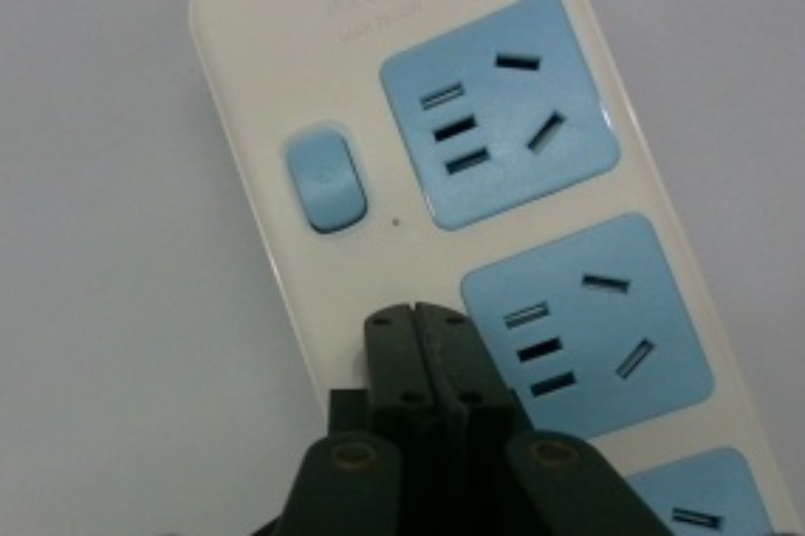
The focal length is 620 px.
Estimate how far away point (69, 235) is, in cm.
15.4
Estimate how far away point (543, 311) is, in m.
0.11
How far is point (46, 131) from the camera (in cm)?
15.6
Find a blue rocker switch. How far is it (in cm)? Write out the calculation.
Position in the image: (326, 181)
Edges: (308, 133), (342, 226)
Size in pixels = √((342 - 308)² + (226 - 133)²) = 99 px
Actual size ≈ 1.8 cm
Distance from the camera = focal length · actual size / size in pixels = 620 · 1.8 / 99 = 11.3 cm
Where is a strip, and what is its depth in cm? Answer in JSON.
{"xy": [258, 88], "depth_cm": 11.6}
